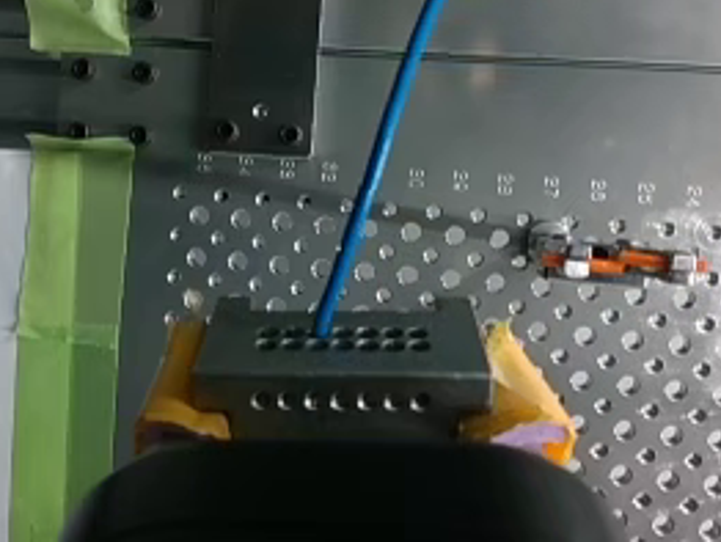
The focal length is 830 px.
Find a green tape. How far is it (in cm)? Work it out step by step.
Location: (81, 169)
Edge pixels: (20, 337), (116, 344)
Apparent size = sqrt((116 - 20)^2 + (344 - 337)^2) = 96 px
Real size: about 4.8 cm
Distance = focal length * real size / apparent size = 830 * 4.8 / 96 = 41.5 cm
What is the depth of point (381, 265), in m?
0.38
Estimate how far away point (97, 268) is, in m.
0.40
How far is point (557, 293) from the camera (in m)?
0.37
